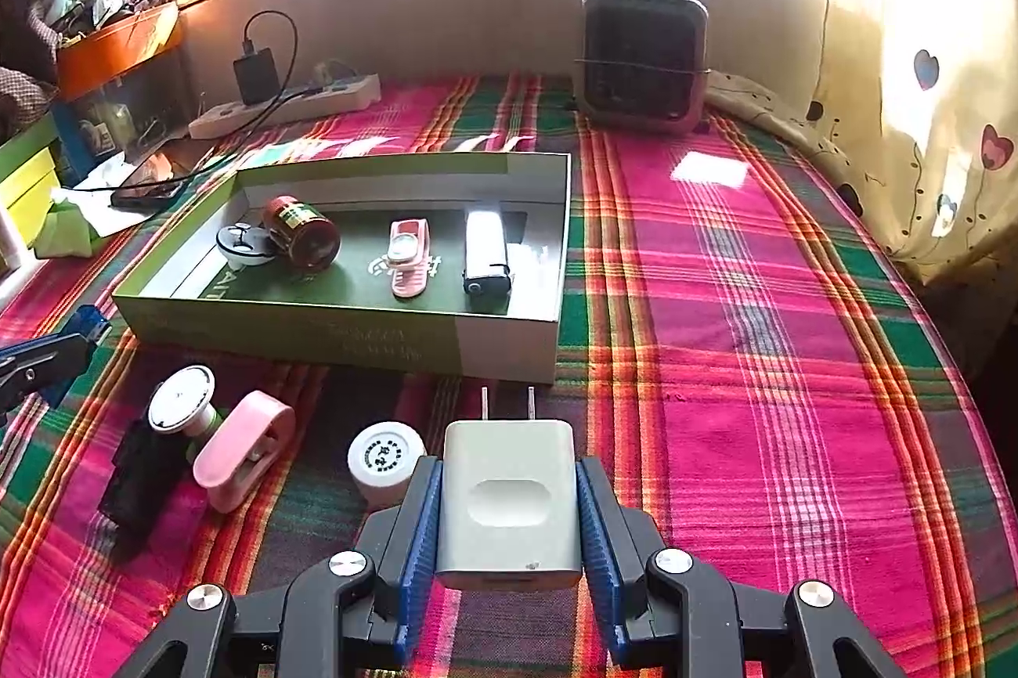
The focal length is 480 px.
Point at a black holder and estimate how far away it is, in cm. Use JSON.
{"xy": [142, 478], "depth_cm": 14.9}
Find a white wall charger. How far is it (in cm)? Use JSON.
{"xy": [510, 502], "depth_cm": 10.6}
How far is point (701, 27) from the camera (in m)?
0.311
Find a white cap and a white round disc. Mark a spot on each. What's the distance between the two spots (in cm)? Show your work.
White cap: pixel (385, 457), depth ≈ 15.6 cm
White round disc: pixel (182, 400), depth ≈ 15.8 cm
Gap across the image ≈ 8.8 cm
Depth gap = 15.8 − 15.6 = 0.2 cm
Total distance = √(gap across the image² + depth gap²) = √(8.8² + 0.2²) = 8.8 cm
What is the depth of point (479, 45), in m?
0.526
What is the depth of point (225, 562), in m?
0.145
